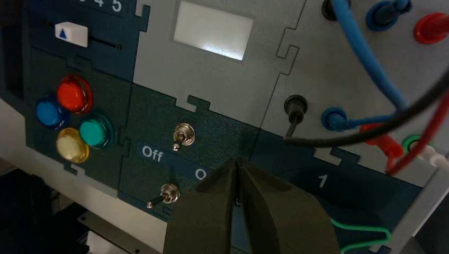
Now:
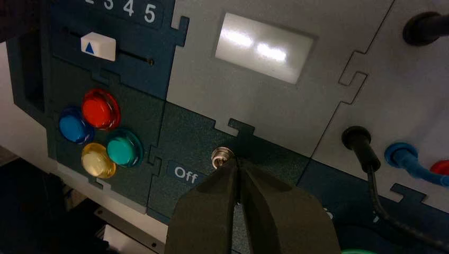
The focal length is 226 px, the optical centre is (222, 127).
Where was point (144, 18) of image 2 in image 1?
[112, 8]
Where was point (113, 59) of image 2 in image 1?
[85, 45]
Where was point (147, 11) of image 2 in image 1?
[114, 1]
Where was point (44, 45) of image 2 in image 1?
[24, 36]
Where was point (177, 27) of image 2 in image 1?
[140, 14]
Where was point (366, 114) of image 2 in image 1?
[302, 83]
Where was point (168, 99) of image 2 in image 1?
[134, 81]
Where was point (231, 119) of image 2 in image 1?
[189, 96]
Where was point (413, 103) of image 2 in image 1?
[338, 71]
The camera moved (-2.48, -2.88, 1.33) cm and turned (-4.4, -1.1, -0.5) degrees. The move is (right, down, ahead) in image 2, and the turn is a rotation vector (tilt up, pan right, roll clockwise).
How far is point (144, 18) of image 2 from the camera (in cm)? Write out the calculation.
Match in image 1: (112, 8)
Lens distortion: small
With the camera's turn undone = (112, 8) rotated by (4.4, 1.1, 0.5) degrees = (114, -15)
Disparity in y = -15 - 18 = -33 px
Pixels from centre = -15 - 127 = -142 px
Depth = (focal length * move down - pixels from centre * move ahead) / disparity = (226 * (-2.88) - (-142) * 1.33) / (-33) = (-650.88 - (-188.86)) / (-33) = -462.02 / (-33) = 14.0 cm
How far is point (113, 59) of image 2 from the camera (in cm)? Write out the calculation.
Match in image 1: (85, 45)
Lens distortion: small
With the camera's turn undone = (85, 45) rotated by (4.4, 1.1, 0.5) degrees = (87, 25)
Disparity in y = 25 - 59 = -34 px
Pixels from centre = 25 - 127 = -102 px
Depth = (focal length * move down - pixels from centre * move ahead) / disparity = (226 * (-2.88) - (-102) * 1.33) / (-34) = (-650.88 - (-135.66)) / (-34) = -515.22 / (-34) = 15.2 cm
